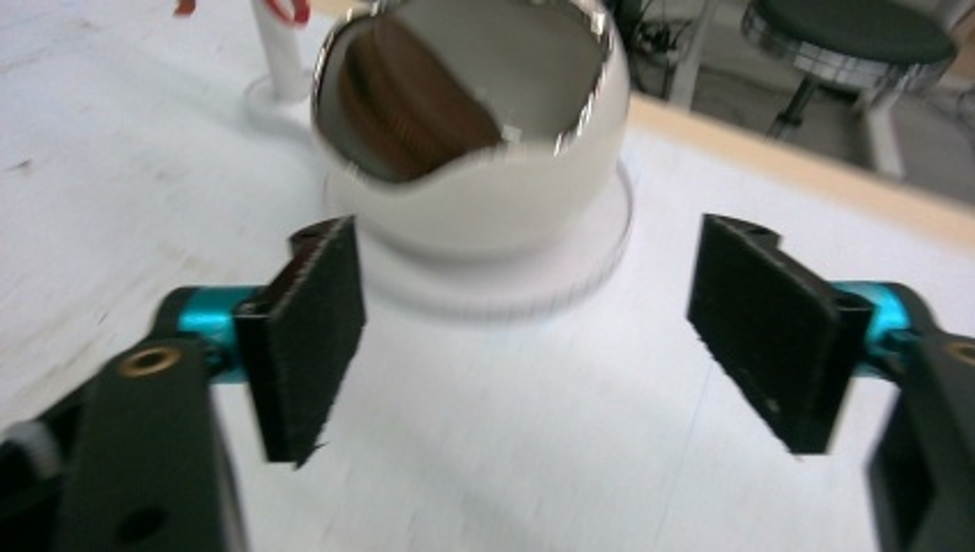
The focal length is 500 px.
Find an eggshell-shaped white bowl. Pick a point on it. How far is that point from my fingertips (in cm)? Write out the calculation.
Where the fingertips would meet: at (526, 304), depth ≈ 11.2 cm
Eggshell-shaped white bowl: at (530, 51), depth ≈ 20.5 cm
Forward = object depth - fingertip depth = 20.5 - 11.2 = 9.3 cm
Right of the fingertips ≈ 0.9 cm
Down from the fingertips ≈ -9.9 cm
Total distance = sqrt(forward^2 + right^2 + down^2) = sqrt(9.3^2 + 0.9^2 + (-9.9)^2) = 13.6 cm
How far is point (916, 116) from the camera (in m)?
1.592
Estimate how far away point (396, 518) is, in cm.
17.3
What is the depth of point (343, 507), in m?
0.174
